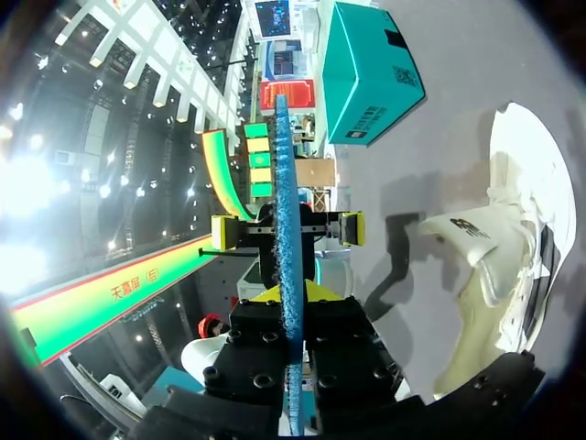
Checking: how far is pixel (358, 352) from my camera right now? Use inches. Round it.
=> 2 inches
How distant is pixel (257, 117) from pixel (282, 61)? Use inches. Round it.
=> 105 inches
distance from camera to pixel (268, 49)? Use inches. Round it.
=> 234 inches
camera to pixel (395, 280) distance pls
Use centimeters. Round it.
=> 44 centimeters
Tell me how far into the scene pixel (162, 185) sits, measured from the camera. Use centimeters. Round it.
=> 498 centimeters
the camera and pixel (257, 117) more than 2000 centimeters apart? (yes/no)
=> no
